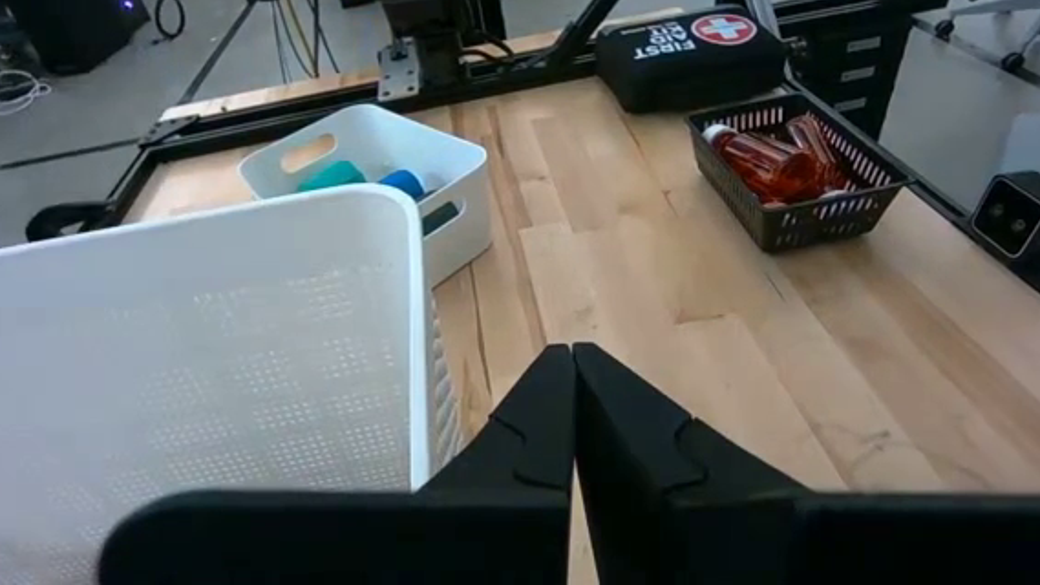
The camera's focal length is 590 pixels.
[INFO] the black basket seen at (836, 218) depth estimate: 42.7 cm
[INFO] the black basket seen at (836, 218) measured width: 16.5 cm
